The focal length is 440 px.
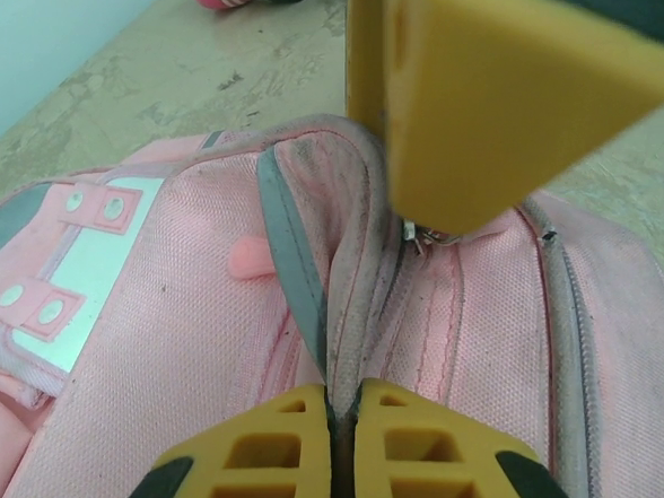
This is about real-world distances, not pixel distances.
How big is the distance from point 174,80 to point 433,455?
52.9 centimetres

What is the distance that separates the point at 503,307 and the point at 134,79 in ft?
1.82

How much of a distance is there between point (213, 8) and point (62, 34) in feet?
0.68

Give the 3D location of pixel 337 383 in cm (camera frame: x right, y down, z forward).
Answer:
(0.1, 2.6, 8.5)

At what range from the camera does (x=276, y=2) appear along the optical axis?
22.16 inches

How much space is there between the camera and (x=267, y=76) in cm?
46.4

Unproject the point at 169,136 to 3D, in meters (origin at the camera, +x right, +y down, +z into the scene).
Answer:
(-0.162, -0.113, 0.442)

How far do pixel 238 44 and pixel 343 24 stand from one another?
0.13 meters

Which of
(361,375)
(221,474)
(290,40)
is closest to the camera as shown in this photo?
(221,474)

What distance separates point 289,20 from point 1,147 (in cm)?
36.9

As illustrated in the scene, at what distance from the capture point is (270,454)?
74 millimetres

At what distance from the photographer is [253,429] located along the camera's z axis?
7.2 centimetres

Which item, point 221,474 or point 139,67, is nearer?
point 221,474

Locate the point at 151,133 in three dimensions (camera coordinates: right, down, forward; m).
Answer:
(-0.185, -0.118, 0.453)

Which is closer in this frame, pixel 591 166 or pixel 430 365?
pixel 430 365

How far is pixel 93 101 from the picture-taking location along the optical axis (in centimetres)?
52.7

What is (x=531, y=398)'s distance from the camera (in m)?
0.10

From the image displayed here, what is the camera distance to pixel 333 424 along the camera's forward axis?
7.7 centimetres

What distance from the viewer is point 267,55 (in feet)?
1.61

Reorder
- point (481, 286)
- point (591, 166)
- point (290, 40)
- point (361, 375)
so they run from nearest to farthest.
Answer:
point (361, 375) → point (481, 286) → point (591, 166) → point (290, 40)

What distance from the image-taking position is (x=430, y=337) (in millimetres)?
106

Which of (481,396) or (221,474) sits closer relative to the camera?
(221,474)

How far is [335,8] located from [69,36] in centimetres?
36.7
